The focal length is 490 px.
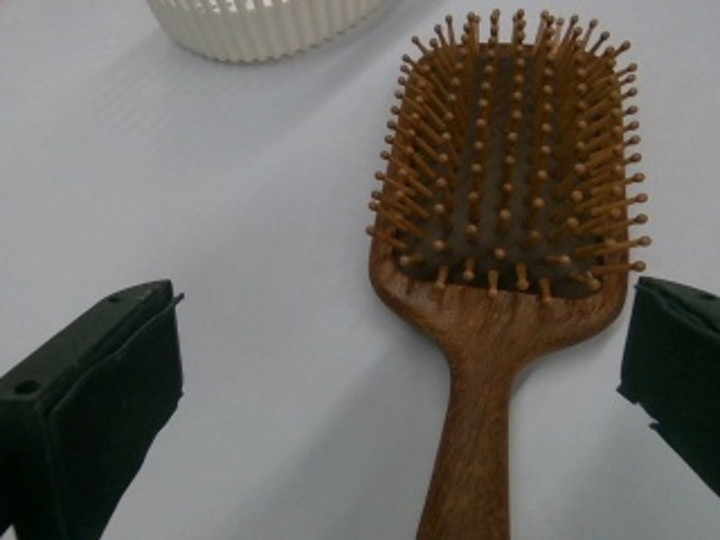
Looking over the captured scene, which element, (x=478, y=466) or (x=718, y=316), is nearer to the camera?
(x=718, y=316)

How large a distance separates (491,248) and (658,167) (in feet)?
0.280

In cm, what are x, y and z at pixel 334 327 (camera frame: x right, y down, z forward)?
(-0.9, 2.0, 17.1)

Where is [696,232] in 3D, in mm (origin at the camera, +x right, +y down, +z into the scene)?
(117, -13, 171)

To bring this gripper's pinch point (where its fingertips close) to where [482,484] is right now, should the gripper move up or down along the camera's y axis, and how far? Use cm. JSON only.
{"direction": "down", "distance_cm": 4.8}

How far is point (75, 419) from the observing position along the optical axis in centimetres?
6.1

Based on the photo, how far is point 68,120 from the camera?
0.240 m

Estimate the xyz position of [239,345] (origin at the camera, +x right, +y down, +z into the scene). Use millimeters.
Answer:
(-43, 27, 172)

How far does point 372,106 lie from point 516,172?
0.082 metres

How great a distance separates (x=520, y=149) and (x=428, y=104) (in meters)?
0.037

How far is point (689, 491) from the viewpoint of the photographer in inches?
5.31

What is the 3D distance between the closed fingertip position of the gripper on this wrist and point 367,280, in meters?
0.065

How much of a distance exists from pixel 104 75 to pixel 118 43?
0.025 meters

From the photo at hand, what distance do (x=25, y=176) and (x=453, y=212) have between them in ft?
0.658

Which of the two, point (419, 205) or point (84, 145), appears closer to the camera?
point (419, 205)

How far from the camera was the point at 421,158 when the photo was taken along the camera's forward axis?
0.557 ft

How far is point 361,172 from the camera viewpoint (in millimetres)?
202

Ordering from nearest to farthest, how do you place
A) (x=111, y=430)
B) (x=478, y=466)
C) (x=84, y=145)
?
(x=111, y=430)
(x=478, y=466)
(x=84, y=145)

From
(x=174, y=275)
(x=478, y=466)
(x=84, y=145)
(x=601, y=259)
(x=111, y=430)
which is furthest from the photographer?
(x=84, y=145)

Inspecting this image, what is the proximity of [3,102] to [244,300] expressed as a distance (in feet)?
0.631

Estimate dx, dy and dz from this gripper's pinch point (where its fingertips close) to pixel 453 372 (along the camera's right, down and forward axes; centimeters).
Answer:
(2.0, 2.3, 3.1)

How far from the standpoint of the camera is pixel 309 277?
0.181 metres

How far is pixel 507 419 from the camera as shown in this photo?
0.137 m

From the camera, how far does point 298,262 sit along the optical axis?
0.607 feet

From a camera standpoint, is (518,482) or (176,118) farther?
(176,118)

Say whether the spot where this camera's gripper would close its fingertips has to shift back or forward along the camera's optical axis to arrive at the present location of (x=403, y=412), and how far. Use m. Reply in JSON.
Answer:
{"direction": "forward", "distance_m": 0.040}

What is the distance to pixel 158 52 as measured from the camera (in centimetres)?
25.7
